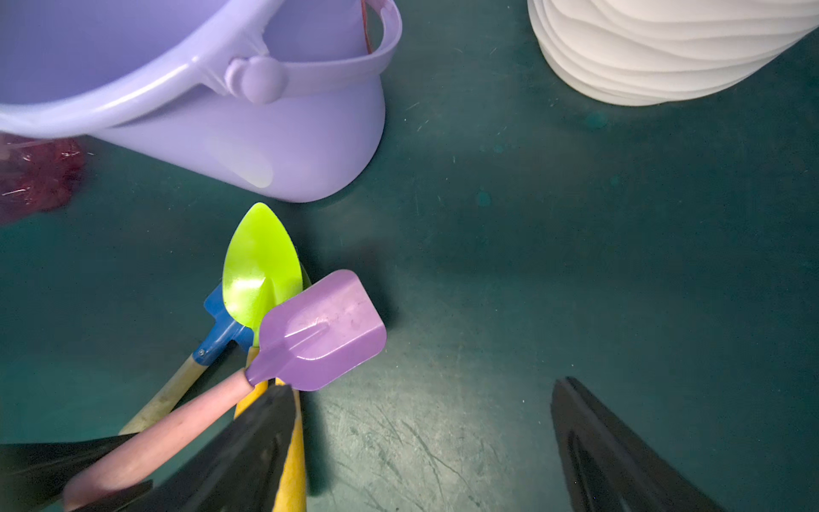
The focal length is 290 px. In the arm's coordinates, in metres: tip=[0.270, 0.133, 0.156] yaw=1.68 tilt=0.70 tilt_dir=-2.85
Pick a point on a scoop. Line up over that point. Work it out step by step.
Scoop: at (325, 331)
Where the gripper would land: (443, 351)
Offset right in the image ≈ -0.085 m
Offset up in the image ≈ 0.015 m
Image right, in the arm's axes = (cos(yaw), sin(yaw)) = (cos(1.68), sin(1.68)) = (-0.109, 0.994)
Image up, in the arm's axes = (-sin(yaw), cos(yaw)) = (-0.994, -0.109)
Move = offset right * image right + offset up * image up = -0.085 * (-0.109, 0.994) + 0.015 * (-0.994, -0.109) = (-0.006, -0.086) m
Goal = tip + move = (0.270, 0.133) + (-0.006, -0.086) = (0.264, 0.047) m
Distance to move = sqrt((-0.006)^2 + (-0.086)^2) = 0.086 m
Lined up before the move (within 0.02 m)? 0.086 >= 0.02, so no
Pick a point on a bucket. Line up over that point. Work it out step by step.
Bucket: at (237, 89)
Where the gripper would land: (443, 351)
Offset right in the image ≈ -0.067 m
Offset up in the image ≈ 0.103 m
Image right, in the arm's axes = (cos(yaw), sin(yaw)) = (cos(1.68), sin(1.68)) = (-0.109, 0.994)
Image up, in the arm's axes = (-sin(yaw), cos(yaw)) = (-0.994, -0.109)
Move = offset right * image right + offset up * image up = -0.067 * (-0.109, 0.994) + 0.103 * (-0.994, -0.109) = (-0.095, -0.078) m
Goal = tip + move = (0.270, 0.133) + (-0.095, -0.078) = (0.175, 0.055) m
Distance to move = sqrt((-0.095)^2 + (-0.078)^2) = 0.123 m
Lined up before the move (within 0.02 m)? 0.123 >= 0.02, so no
